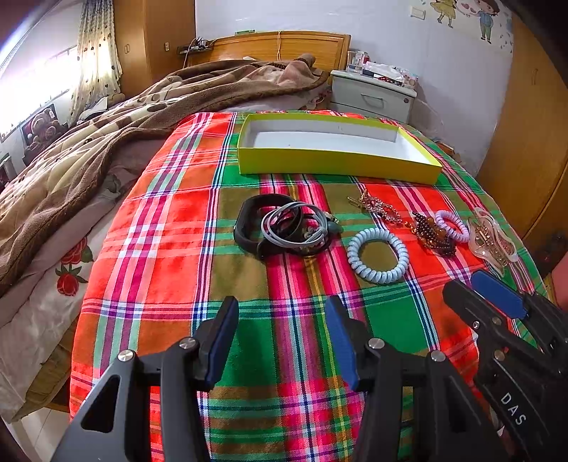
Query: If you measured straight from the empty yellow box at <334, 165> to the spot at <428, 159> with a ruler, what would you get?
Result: Roughly 169mm
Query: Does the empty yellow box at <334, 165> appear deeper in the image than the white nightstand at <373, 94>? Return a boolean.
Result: False
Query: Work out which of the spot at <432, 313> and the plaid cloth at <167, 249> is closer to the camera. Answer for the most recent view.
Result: The spot at <432, 313>
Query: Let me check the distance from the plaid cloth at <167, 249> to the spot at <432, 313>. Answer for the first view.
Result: Roughly 223mm
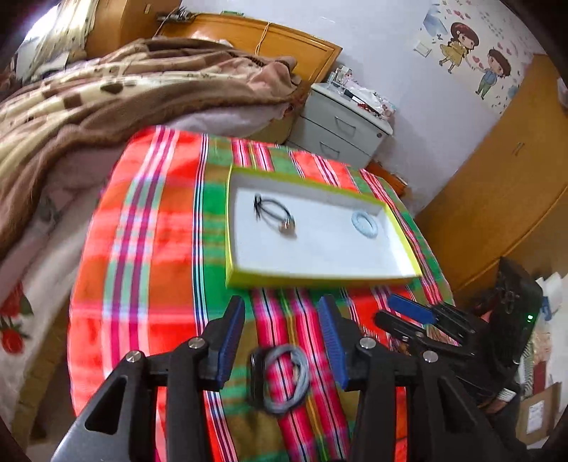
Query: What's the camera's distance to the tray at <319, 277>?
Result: Roughly 203mm
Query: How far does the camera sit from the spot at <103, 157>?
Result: Roughly 271mm
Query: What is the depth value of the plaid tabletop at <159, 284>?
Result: Roughly 169mm
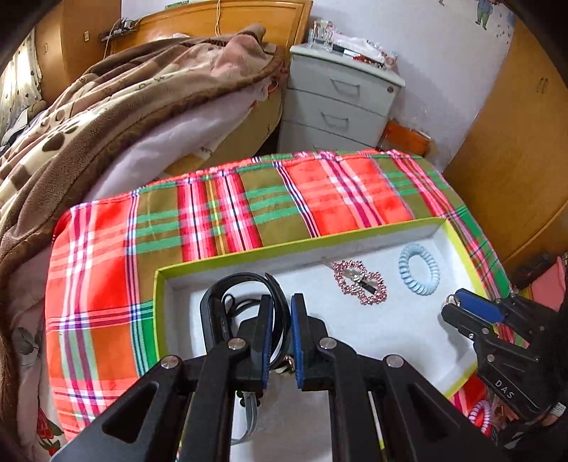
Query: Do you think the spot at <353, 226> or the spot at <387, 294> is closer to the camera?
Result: The spot at <387, 294>
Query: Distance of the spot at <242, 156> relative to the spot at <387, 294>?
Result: Roughly 577mm
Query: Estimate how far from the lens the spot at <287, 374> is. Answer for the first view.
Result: Roughly 113mm
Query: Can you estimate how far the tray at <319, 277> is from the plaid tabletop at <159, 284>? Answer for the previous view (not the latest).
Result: Roughly 147mm
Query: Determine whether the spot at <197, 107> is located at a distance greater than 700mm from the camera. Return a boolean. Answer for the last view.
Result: False
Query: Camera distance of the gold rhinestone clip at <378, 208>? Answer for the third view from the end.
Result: Roughly 205mm
